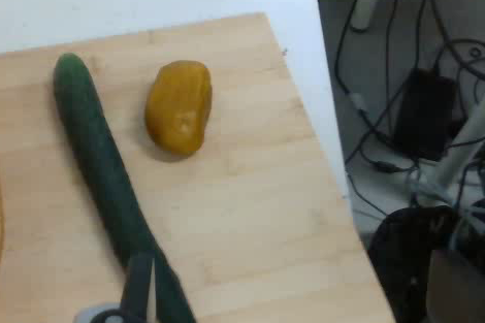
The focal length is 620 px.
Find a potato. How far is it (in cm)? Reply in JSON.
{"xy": [179, 106], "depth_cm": 54.2}
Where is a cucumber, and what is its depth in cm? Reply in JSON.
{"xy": [104, 174], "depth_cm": 52.1}
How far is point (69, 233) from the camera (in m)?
0.528
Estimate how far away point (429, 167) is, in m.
1.309
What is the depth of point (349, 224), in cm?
54.7
